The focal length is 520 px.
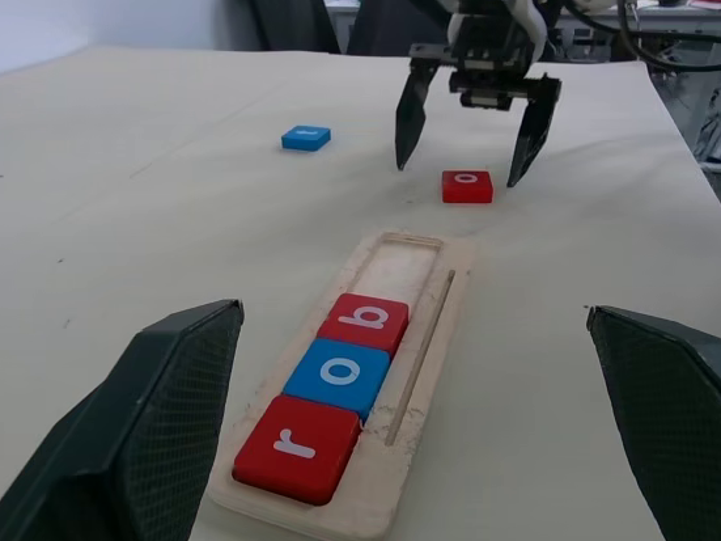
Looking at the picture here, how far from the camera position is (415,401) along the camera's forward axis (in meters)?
0.170

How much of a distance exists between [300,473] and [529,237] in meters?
0.197

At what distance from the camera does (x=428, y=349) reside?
193 mm

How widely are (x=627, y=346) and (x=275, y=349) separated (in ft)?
0.521

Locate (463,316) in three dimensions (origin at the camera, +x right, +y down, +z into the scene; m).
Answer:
(0.047, 0.021, 0.235)

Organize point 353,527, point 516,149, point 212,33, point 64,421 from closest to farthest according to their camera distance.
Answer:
point 64,421 < point 353,527 < point 516,149 < point 212,33

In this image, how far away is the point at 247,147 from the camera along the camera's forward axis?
1.397 ft

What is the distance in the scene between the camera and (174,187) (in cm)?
36.2

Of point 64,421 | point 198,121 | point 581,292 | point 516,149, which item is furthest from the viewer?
point 198,121

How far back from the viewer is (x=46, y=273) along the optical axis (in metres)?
0.271

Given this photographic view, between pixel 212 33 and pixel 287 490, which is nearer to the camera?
pixel 287 490

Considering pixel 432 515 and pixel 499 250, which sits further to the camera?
pixel 499 250

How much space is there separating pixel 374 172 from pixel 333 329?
0.637ft

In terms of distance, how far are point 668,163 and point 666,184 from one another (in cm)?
4.2

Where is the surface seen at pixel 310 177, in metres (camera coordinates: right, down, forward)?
(-0.035, -0.065, 0.365)

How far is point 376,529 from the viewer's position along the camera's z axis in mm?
132

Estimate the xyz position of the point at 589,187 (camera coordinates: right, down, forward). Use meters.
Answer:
(0.152, -0.055, 0.337)

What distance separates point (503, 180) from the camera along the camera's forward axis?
352 millimetres

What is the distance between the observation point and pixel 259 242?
0.952 ft

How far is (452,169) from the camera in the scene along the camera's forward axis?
0.368 metres

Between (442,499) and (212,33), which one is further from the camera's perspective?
(212,33)

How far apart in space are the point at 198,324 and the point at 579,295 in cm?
20.2

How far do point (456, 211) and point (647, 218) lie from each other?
0.368 feet
